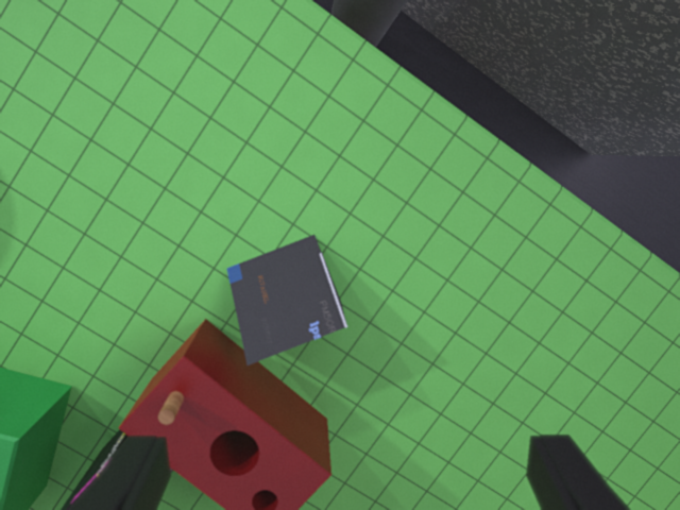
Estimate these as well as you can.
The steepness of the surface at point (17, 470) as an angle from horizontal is 90°.
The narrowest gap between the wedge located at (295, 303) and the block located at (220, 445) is 0.9 cm.
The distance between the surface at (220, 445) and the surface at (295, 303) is 6.7 cm.
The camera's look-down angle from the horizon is 79°.
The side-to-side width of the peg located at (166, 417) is 0.6 cm.
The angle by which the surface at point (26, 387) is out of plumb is 0°.
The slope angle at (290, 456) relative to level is 0°.
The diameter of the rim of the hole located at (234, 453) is 1.9 cm.
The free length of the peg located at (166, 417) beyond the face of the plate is 1.6 cm.
